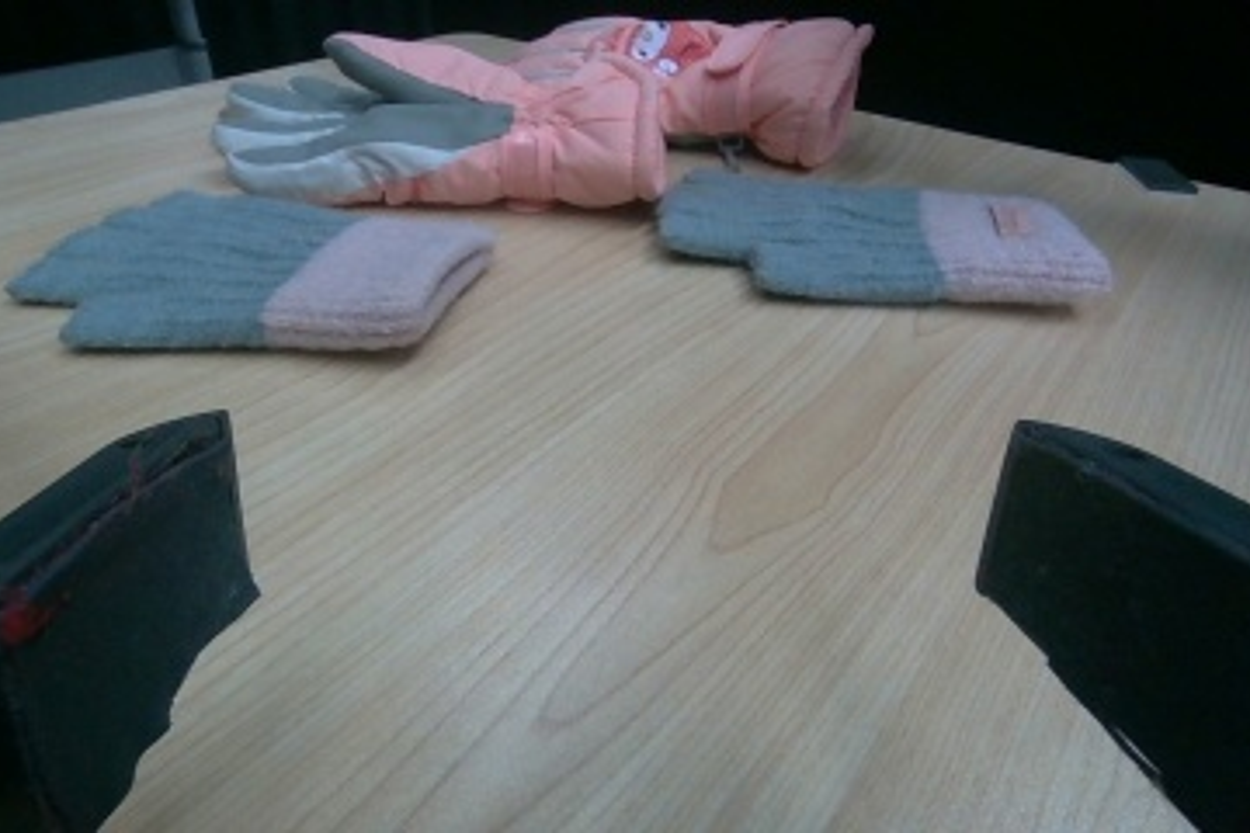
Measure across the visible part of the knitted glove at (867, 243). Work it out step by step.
Actual size ≈ 15.3 cm
Endpoints: (662, 225), (1105, 265)
Size in pixels = √((1105 - 662)² + (265 - 225)²) = 445 px
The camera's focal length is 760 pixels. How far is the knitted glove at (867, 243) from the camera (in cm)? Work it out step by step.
Depth = focal length × actual size / size in pixels = 760 × 15.3 / 445 = 26.1 cm
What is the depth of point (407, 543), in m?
0.17
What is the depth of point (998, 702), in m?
0.14
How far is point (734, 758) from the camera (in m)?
0.13
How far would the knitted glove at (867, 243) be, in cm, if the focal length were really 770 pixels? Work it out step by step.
Depth = focal length × actual size / size in pixels = 770 × 15.3 / 445 = 26.5 cm
